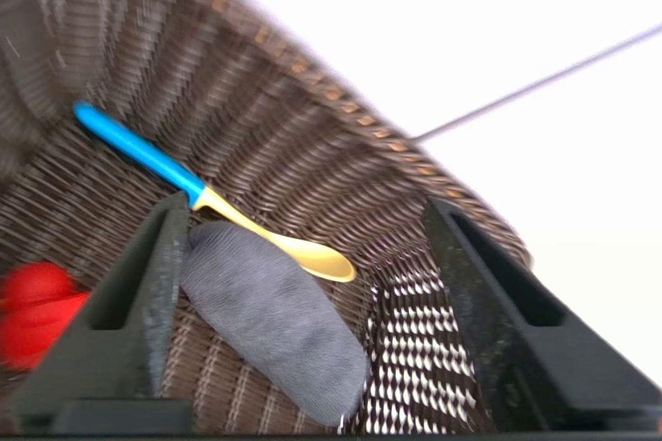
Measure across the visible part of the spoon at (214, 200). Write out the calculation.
Real size ≈ 19.9 cm
Endpoints: (78, 119), (349, 280)
Apparent size = √((349 - 78)² + (280 - 119)²) = 315 px
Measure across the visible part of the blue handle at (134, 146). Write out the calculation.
Real size ≈ 8.4 cm
Endpoints: (76, 102), (199, 196)
Apparent size = √((199 - 76)² + (196 - 102)²) = 155 px
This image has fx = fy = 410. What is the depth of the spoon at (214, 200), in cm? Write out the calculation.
Depth = focal length · real size / apparent size = 410 · 19.9 / 315 = 25.9 cm
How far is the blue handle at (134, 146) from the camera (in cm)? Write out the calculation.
Depth = focal length · real size / apparent size = 410 · 8.4 / 155 = 22.2 cm
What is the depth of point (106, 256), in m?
0.218
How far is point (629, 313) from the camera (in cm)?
27.3
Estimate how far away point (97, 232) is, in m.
0.219
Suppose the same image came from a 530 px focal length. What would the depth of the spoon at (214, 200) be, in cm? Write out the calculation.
Depth = focal length · real size / apparent size = 530 · 19.9 / 315 = 33.5 cm
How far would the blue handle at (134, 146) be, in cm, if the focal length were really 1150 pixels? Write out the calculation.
Depth = focal length · real size / apparent size = 1150 · 8.4 / 155 = 62.3 cm
